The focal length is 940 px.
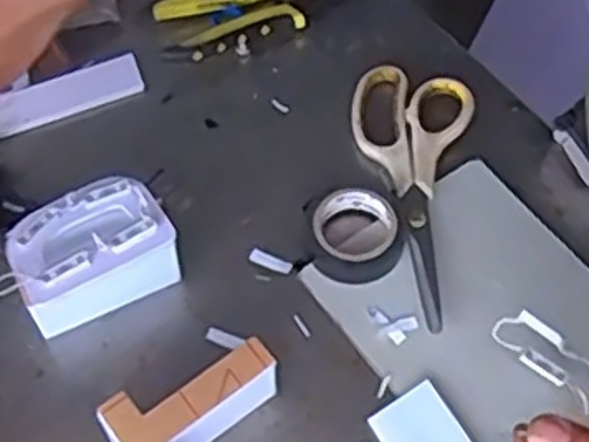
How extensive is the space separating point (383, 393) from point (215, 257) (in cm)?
12.6

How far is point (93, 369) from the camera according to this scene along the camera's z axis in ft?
1.731

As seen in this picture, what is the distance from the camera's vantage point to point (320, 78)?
63.6cm

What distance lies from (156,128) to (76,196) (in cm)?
10.7

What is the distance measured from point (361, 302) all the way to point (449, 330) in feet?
0.173

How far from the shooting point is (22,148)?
1.954 feet

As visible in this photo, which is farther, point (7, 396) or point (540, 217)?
point (540, 217)

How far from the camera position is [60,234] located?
1.703 feet

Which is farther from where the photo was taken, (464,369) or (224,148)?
(224,148)

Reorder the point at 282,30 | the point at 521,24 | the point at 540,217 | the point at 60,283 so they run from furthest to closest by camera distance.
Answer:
1. the point at 521,24
2. the point at 282,30
3. the point at 540,217
4. the point at 60,283

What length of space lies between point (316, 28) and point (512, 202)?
19.0cm

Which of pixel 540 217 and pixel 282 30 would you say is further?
pixel 282 30

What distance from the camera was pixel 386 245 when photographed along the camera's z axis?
0.542m

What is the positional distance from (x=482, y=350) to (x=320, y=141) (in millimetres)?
171

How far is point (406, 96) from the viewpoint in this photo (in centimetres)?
61.0

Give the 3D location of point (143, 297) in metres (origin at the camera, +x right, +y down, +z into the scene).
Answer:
(-0.086, 0.043, 0.548)

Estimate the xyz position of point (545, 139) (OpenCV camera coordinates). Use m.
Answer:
(0.165, -0.053, 0.612)

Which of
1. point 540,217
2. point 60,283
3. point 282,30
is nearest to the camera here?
point 60,283

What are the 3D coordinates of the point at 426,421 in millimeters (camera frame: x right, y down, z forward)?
(69, 104, 502)

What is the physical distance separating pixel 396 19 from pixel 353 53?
44 mm

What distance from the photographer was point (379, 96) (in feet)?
2.060

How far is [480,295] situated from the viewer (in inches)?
21.17

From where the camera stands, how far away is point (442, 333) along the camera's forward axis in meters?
0.523
